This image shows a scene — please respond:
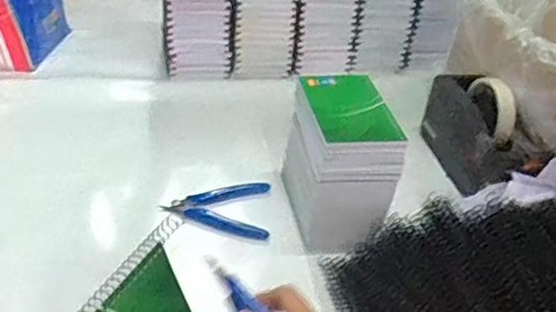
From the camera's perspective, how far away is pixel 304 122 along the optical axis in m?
0.598

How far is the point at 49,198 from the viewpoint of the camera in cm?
62.9

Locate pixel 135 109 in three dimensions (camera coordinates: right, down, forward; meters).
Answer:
(-0.189, -0.062, 0.778)

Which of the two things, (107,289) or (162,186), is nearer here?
(107,289)

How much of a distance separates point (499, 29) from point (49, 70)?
0.600 m

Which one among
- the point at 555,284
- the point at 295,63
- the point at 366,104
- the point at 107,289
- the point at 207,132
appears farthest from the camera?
the point at 295,63

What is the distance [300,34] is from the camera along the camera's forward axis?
0.857 metres

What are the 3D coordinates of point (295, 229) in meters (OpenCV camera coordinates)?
(0.018, 0.078, 0.626)

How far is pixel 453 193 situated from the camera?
703 millimetres

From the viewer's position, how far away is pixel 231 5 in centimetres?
80.5

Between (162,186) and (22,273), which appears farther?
(162,186)

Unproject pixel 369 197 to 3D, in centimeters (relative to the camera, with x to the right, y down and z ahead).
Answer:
(8.9, 4.1, 57.7)

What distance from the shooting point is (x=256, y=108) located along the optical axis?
32.16 inches

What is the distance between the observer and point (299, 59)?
2.880ft

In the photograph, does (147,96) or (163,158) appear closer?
(163,158)

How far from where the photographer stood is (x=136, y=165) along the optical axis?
693 millimetres

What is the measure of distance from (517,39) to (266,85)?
1.152 feet

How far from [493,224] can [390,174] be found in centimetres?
10.7

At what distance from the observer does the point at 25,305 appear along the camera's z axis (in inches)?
20.68

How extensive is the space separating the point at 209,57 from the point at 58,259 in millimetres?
386

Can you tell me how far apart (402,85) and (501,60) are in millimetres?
227

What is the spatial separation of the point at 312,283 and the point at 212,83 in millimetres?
384

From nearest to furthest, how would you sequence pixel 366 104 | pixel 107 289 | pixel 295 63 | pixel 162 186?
pixel 107 289 → pixel 366 104 → pixel 162 186 → pixel 295 63
